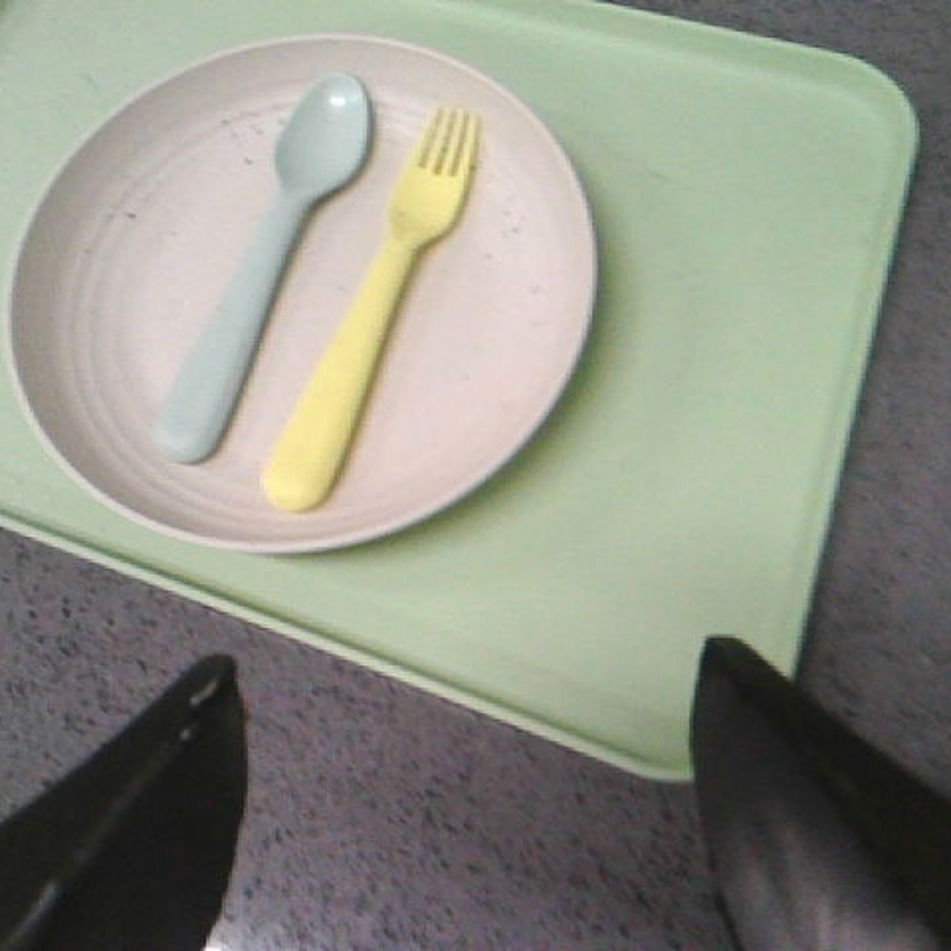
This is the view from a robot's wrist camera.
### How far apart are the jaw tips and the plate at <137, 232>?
29.8 cm.

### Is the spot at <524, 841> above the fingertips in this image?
No.

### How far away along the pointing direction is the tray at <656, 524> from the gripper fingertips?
18.1 cm.

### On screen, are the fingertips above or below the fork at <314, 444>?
Below.

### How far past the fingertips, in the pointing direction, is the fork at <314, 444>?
19.8 cm.

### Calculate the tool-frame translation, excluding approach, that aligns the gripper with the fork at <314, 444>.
5.3 cm to the left / 3.7 cm down.

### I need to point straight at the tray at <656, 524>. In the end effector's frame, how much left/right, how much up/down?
5.6 cm to the right / 5.7 cm down.

